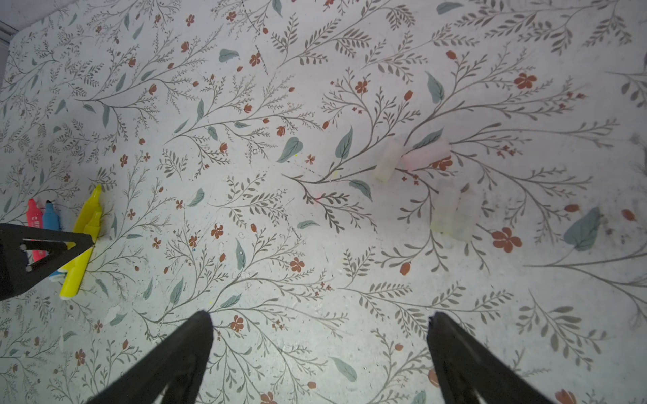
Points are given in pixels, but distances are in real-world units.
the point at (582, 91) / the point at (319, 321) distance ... 28.1cm
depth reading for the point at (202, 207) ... 27.1cm
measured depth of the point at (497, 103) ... 19.4cm
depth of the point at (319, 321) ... 21.2cm
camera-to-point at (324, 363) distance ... 20.5cm
